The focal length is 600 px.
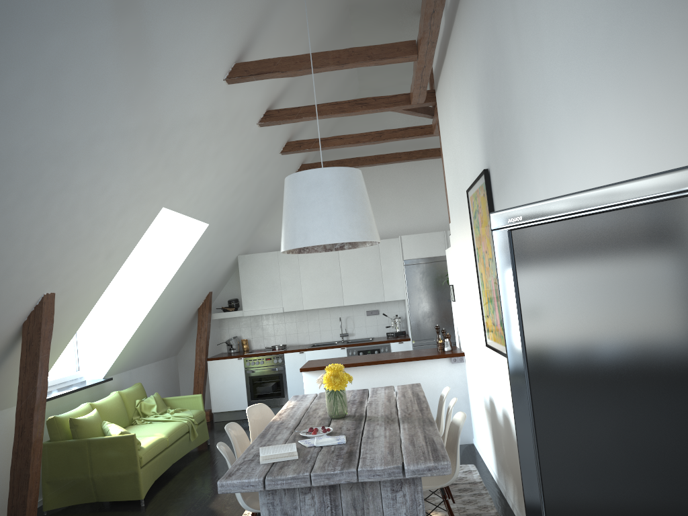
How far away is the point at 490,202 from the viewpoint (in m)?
3.70

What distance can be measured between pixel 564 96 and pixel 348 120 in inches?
289

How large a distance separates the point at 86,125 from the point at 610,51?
10.1 ft

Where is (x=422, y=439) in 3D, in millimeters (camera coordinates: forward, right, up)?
(3295, 433, -1001)

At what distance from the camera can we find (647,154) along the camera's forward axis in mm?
1583

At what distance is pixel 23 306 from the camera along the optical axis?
433cm

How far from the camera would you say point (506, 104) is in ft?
10.1

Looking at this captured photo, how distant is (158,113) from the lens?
4.36 meters

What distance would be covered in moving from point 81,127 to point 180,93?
99 cm

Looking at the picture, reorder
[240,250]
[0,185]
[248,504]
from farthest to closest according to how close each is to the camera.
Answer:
[240,250]
[248,504]
[0,185]

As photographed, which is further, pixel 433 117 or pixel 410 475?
pixel 433 117

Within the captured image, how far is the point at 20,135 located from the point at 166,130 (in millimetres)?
1494

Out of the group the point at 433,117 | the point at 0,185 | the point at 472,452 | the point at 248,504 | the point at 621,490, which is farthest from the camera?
the point at 433,117

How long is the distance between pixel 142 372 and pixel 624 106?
744 centimetres

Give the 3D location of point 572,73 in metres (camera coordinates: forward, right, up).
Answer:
(2.07, 0.80, 0.64)

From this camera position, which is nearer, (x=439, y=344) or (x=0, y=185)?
(x=0, y=185)

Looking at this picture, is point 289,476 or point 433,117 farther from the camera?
point 433,117

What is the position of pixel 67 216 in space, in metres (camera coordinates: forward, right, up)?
(4.11, -1.91, 0.29)

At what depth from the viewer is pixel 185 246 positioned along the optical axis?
6866mm

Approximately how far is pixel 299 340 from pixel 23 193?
6019 millimetres

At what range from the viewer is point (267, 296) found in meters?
8.80

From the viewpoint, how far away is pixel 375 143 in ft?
24.8

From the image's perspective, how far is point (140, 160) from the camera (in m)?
4.55
